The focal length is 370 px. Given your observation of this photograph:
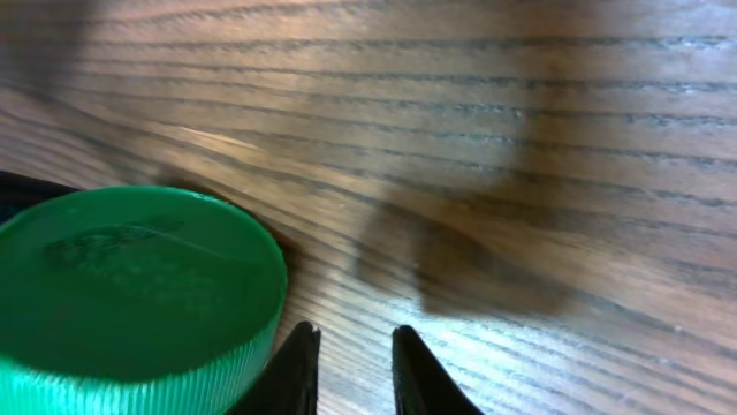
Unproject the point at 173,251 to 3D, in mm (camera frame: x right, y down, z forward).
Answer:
(-51, 12, 98)

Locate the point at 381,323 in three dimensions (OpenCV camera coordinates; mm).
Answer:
(5, 35, 112)

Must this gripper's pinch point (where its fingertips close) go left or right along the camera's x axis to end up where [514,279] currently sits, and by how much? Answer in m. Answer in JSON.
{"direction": "right", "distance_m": 0.036}

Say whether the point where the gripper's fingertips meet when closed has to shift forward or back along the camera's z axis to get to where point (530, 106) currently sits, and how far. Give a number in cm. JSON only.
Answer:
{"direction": "back", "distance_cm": 1.8}

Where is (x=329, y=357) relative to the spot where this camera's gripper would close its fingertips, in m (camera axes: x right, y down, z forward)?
(-0.012, 0.016, 0.031)

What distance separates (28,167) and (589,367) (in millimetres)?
224

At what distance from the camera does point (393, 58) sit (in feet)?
0.279

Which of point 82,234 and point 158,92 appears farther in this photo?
point 158,92

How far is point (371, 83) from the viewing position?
0.089 meters

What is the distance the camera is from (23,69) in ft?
0.467

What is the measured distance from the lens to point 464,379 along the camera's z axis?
107 mm

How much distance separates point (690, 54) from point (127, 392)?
0.119 metres

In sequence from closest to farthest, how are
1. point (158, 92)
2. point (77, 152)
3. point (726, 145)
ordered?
point (726, 145) → point (158, 92) → point (77, 152)

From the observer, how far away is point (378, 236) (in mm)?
103

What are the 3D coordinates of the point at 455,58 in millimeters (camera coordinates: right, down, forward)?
(19, -32, 80)

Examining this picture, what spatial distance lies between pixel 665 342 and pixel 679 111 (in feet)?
0.165

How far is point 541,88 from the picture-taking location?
7.5 centimetres

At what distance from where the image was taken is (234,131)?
111mm

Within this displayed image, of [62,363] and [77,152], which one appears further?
[77,152]

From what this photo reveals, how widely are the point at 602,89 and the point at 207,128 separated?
10.3cm

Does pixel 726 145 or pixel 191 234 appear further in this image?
pixel 191 234

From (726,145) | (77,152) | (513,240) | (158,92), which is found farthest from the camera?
(77,152)

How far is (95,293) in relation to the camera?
84 millimetres

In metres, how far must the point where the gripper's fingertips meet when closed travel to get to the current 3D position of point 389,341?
0.021

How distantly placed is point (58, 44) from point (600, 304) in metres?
0.185

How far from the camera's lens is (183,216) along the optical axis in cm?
10.9
